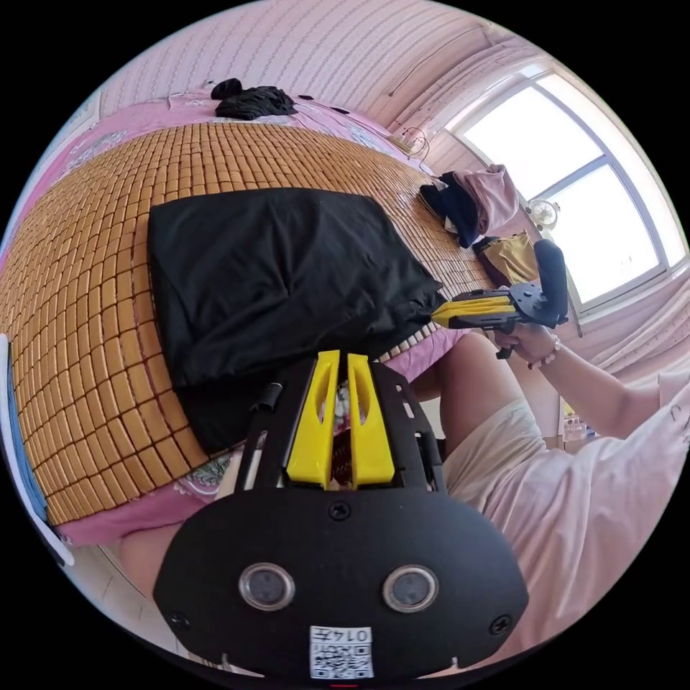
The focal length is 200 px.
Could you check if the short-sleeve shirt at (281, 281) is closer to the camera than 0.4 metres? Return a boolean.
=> True
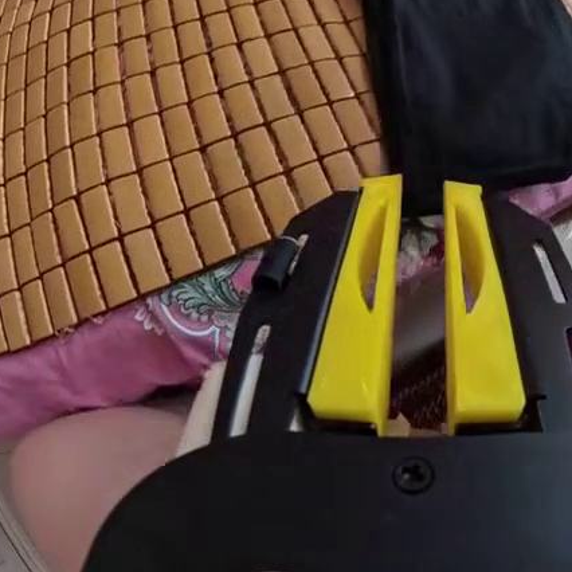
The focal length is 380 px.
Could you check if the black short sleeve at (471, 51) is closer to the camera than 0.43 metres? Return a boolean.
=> True
